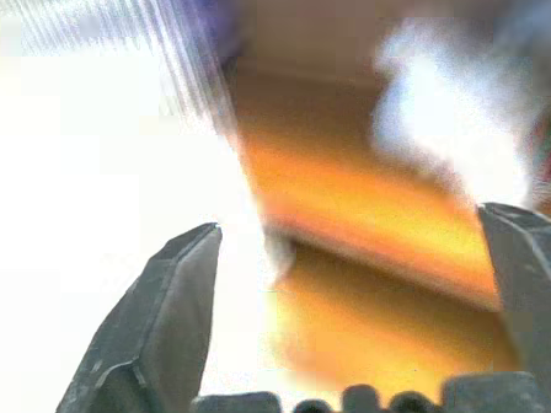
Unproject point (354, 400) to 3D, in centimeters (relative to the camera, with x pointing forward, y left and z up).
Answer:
(6.5, -1.1, -2.6)

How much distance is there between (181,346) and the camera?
0.084 metres

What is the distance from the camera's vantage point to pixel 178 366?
0.082 meters

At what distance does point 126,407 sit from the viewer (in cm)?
7.1

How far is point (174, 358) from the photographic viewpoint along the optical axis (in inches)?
3.16

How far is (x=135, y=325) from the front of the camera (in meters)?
0.076

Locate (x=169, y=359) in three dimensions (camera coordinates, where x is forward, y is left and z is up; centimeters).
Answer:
(7.9, 1.7, -2.5)

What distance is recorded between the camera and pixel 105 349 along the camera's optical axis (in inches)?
2.85

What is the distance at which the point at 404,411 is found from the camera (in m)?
0.064

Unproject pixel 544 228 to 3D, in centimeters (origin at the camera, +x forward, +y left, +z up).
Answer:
(8.7, -5.0, -0.4)

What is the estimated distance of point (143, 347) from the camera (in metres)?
0.072

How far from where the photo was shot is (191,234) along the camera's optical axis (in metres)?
0.107
